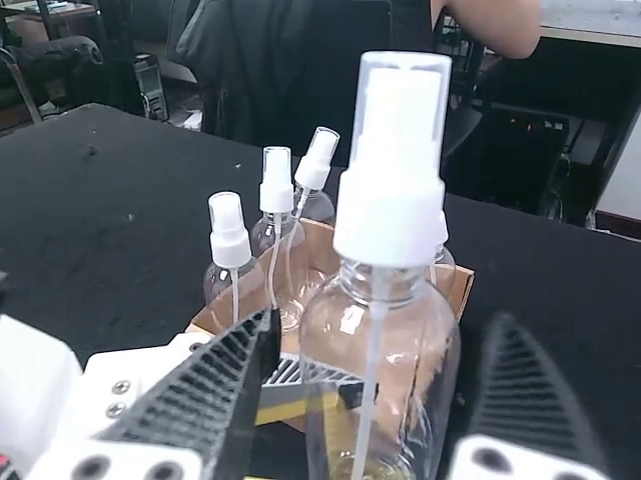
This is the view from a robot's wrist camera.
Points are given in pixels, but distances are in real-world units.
How much distance lies between the point at <530, 241> and the point at <618, 240>, point to point?
around 8.2 centimetres
Which is further into the scene, the point at <264, 88> or the point at <484, 412>?
the point at <264, 88>
From where this photo was taken, how far away is the point at <618, 240>?
around 42.7 centimetres
I want to know how far the point at <140, 121> is from the camera.
around 65.5 centimetres
Does the point at <261, 428> fall at a range of less than 50 centimetres from the camera? (Y/N)
Y
what is distance of the point at <165, 310> to the camera
around 37.3 centimetres
Work out how far the point at <530, 241> is from the camera's viewpoint.
around 42.8 centimetres
